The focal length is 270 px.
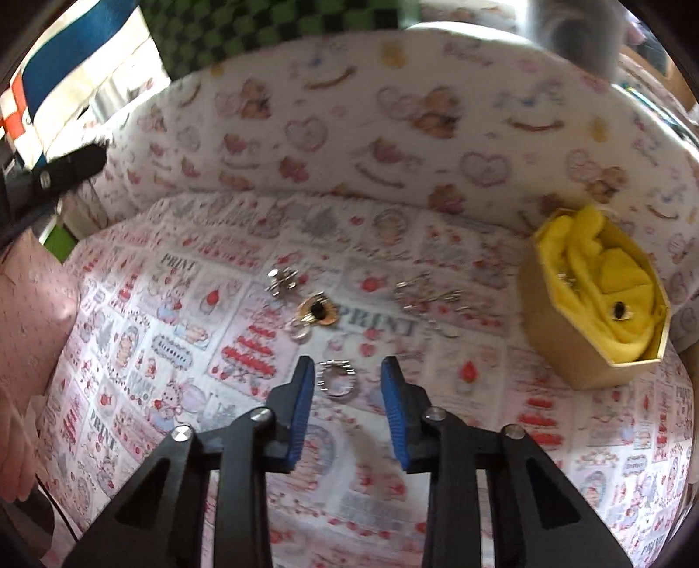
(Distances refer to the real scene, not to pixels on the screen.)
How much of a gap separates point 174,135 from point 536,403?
0.37 metres

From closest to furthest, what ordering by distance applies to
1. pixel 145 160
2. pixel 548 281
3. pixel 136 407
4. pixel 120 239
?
pixel 548 281
pixel 136 407
pixel 145 160
pixel 120 239

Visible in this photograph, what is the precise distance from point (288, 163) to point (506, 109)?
17.1cm

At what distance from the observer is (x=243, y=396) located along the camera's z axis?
0.456 feet

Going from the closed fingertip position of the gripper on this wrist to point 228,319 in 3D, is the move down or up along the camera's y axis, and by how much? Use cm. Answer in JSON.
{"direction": "up", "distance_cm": 2.0}

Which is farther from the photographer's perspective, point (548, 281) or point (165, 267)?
point (165, 267)

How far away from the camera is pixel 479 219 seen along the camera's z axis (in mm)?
187

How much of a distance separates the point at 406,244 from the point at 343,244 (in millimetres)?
45

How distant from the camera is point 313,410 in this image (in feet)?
0.44

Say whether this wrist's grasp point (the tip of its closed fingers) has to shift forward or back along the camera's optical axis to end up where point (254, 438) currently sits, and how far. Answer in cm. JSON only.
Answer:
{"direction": "back", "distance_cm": 6.3}

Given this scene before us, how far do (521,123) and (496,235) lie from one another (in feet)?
0.29

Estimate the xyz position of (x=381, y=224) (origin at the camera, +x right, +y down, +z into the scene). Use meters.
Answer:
(0.025, -0.053, 0.195)

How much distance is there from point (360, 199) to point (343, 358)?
131mm

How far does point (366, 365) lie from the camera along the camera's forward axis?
0.468 feet

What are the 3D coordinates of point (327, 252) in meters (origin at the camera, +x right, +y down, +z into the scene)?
(-0.014, -0.030, 0.188)

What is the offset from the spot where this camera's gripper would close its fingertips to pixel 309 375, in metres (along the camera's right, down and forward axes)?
(-0.017, -0.002, -0.021)

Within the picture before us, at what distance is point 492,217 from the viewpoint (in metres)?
0.18

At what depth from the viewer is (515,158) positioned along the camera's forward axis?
132mm

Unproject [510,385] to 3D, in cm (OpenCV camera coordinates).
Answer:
(9.0, 5.0, 12.3)

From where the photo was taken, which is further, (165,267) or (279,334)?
(165,267)

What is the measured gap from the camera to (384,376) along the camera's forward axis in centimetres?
11.1

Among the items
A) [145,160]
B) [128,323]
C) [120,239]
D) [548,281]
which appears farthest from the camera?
[120,239]

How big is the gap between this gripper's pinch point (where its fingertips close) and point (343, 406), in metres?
0.02

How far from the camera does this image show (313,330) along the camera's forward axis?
157 mm

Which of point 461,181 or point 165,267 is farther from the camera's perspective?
point 165,267

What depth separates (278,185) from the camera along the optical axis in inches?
9.01
